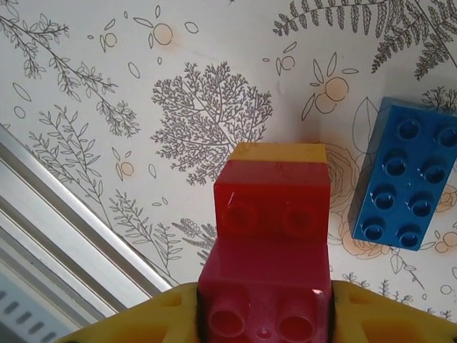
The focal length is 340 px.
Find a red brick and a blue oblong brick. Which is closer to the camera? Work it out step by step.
Red brick: pixel (273, 196), depth ≈ 9.4 cm
Blue oblong brick: pixel (409, 174), depth ≈ 14.3 cm
Depths: 9.4 < 14.3
Answer: red brick
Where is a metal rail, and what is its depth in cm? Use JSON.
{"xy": [56, 223], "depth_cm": 20.3}
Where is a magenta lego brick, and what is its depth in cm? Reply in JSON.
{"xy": [261, 297], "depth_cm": 8.2}
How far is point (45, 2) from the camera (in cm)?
15.5
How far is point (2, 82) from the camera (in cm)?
17.3
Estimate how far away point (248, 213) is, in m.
0.095
